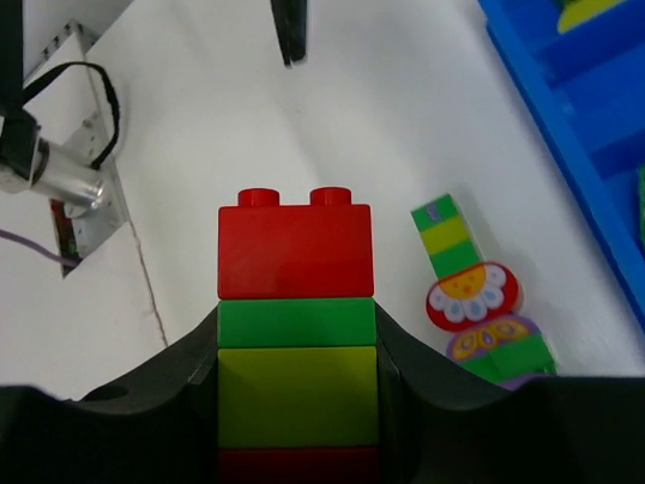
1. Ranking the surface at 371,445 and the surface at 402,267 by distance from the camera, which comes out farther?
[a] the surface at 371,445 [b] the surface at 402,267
b
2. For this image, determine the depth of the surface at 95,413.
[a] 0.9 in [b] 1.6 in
b
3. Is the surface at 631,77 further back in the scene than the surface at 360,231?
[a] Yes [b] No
a
